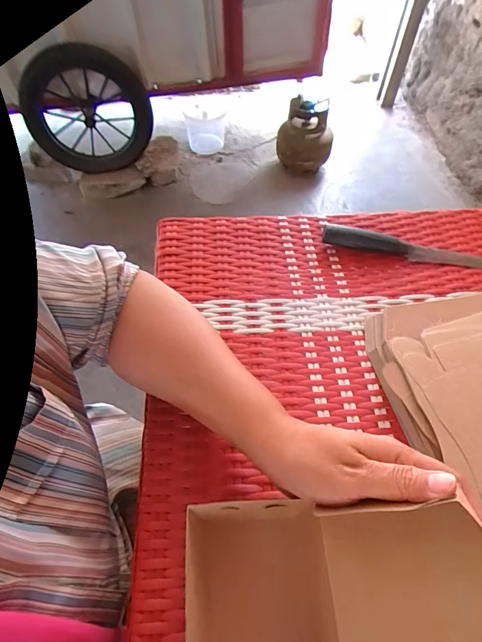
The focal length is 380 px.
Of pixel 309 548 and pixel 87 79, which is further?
pixel 87 79

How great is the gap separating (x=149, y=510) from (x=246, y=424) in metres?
0.123

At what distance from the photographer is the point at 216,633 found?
0.873ft

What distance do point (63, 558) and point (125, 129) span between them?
1585mm

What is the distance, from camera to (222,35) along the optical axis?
133.4cm

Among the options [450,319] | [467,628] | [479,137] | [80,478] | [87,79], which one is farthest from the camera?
[479,137]

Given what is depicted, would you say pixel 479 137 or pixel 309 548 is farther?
pixel 479 137

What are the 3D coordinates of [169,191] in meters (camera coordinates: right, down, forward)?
(-0.321, -0.578, 1.714)

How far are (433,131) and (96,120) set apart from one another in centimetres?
165.8

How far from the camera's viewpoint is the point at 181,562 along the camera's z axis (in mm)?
300

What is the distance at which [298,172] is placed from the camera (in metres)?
1.767

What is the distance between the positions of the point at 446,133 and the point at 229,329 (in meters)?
1.995

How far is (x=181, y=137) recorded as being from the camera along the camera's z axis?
194.6 centimetres

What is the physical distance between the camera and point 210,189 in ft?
5.737

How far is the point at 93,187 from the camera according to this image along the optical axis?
5.410 ft

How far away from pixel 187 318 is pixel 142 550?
0.625 feet

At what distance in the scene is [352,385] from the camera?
1.286 feet

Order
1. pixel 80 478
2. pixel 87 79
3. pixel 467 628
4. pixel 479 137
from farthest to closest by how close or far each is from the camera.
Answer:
pixel 479 137 > pixel 87 79 > pixel 80 478 > pixel 467 628

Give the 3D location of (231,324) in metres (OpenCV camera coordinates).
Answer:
(-0.010, 0.004, 0.428)

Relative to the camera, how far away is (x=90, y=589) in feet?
0.952

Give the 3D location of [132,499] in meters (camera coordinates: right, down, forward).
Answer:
(-0.139, 0.228, 0.490)

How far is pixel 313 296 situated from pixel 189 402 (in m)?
0.209

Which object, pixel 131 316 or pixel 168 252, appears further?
pixel 168 252
